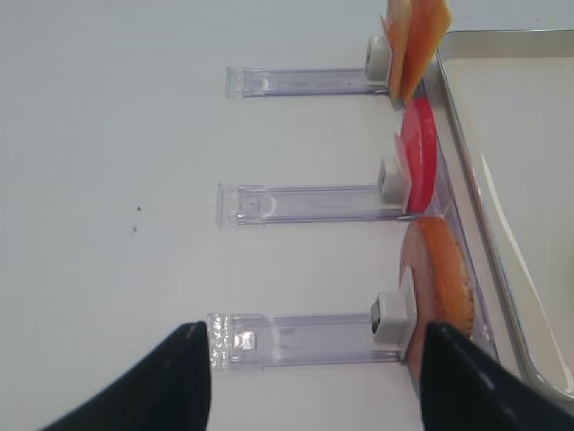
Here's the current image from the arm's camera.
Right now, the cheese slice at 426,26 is 36.1 cm from the gripper tips.
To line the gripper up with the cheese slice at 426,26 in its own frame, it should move 9.6 cm right and 6.9 cm up.
